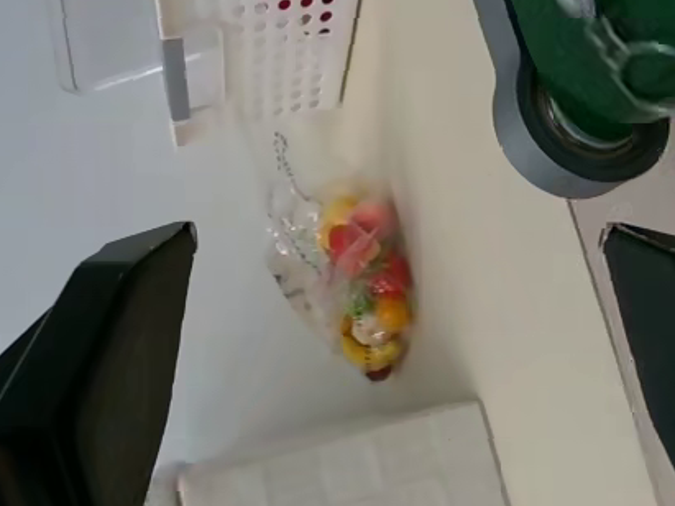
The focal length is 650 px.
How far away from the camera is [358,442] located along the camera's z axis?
0.41m

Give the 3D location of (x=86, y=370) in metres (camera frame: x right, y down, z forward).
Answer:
(-0.024, 0.011, 0.063)

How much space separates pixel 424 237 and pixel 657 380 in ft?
1.13

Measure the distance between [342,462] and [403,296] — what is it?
0.462ft

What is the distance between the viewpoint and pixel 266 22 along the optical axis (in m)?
0.41

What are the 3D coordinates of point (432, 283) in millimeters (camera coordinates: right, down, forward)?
(65, 20, 442)

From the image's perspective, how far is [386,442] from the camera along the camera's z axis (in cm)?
41.1

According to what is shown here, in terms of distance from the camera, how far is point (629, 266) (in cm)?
9.8

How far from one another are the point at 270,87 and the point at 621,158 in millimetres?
373

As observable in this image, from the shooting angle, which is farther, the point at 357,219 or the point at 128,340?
the point at 357,219

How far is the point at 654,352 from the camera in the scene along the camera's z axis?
9.0 centimetres

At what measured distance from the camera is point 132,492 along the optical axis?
7.6 cm

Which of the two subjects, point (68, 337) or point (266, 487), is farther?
point (266, 487)

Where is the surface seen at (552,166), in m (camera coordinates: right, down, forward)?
(0.039, -0.016, 0.118)

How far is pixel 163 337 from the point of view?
8.6 cm

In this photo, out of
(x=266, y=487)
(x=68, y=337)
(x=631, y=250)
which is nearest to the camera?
(x=68, y=337)

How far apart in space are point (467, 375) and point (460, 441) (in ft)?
0.13

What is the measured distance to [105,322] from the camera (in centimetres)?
6.8

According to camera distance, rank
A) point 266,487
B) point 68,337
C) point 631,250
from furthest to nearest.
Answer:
point 266,487 → point 631,250 → point 68,337

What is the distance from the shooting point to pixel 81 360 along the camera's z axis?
6.4 centimetres

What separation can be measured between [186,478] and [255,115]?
249 mm

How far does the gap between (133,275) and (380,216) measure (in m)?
0.43

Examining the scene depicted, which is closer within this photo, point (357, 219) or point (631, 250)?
point (631, 250)
